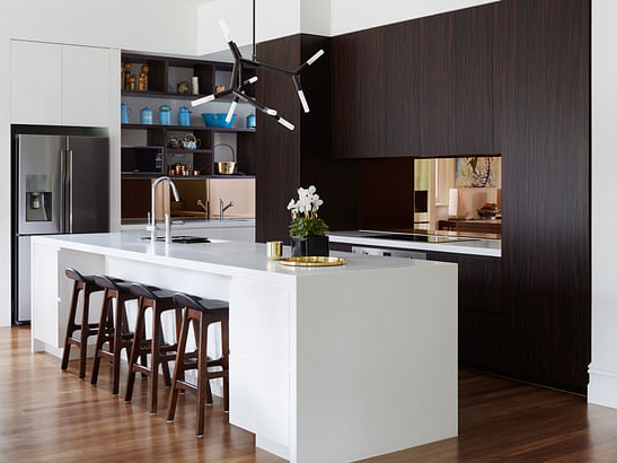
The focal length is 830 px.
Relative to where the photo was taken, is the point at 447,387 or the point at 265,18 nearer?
the point at 447,387

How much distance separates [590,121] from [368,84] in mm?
2238

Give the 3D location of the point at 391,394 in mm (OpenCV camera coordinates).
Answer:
(394, 769, 3936)

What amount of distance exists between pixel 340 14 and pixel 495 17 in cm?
169

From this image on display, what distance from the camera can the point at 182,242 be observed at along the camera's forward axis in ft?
18.5

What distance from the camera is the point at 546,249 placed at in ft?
16.6

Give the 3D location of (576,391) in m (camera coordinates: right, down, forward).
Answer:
(1.59, 0.95, 4.94)

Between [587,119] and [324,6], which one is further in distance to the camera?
[324,6]

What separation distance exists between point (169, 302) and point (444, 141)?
2419 mm

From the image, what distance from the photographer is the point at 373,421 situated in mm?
3879

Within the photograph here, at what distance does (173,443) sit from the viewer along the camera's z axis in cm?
405

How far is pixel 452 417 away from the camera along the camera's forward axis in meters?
4.16

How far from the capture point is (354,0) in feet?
21.9

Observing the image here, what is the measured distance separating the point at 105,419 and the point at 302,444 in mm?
1343

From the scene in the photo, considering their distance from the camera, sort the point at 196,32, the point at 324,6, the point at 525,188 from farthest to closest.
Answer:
the point at 196,32, the point at 324,6, the point at 525,188

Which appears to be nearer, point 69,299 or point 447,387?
point 447,387

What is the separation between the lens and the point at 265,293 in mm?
3820

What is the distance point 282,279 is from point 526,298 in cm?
211

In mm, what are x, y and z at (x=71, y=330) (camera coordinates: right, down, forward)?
(-1616, 674, 5709)

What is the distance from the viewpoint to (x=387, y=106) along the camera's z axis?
6.46m

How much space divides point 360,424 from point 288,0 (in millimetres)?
4149

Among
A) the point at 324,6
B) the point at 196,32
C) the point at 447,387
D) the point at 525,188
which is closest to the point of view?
the point at 447,387

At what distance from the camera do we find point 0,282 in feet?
24.0
